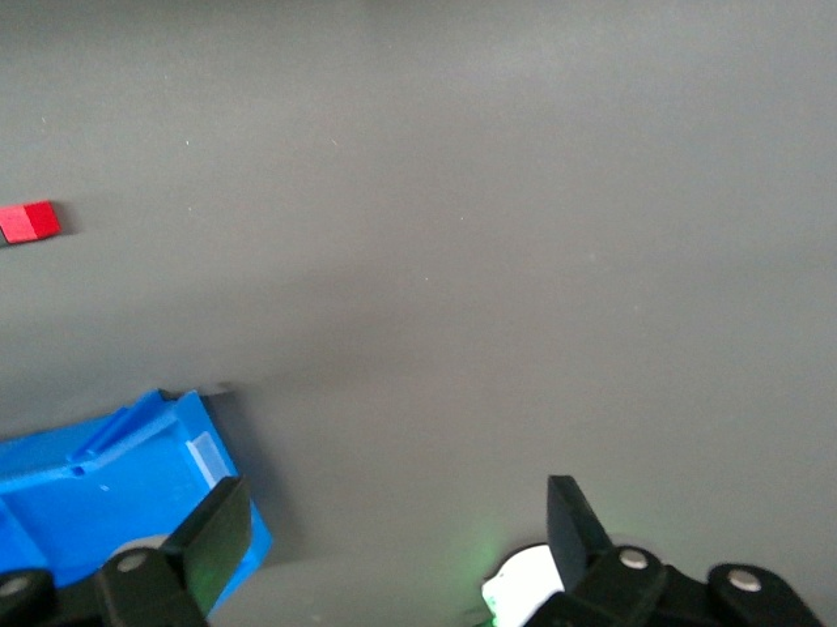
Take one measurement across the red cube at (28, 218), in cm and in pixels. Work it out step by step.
Actual size ~ 3.7 cm
Edge pixels: (26, 204), (32, 240)
Size in pixels = sqrt((32 - 26)**2 + (240 - 204)**2) = 36 px
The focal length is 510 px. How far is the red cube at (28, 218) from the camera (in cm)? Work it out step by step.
Distance from the camera = focal length * actual size / size in pixels = 510 * 3.7 / 36 = 52.4 cm
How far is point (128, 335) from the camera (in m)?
0.607
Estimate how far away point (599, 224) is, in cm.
55.7
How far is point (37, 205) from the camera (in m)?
0.537
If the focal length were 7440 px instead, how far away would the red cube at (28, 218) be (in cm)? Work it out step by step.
Distance from the camera = focal length * actual size / size in pixels = 7440 * 3.7 / 36 = 764.7 cm
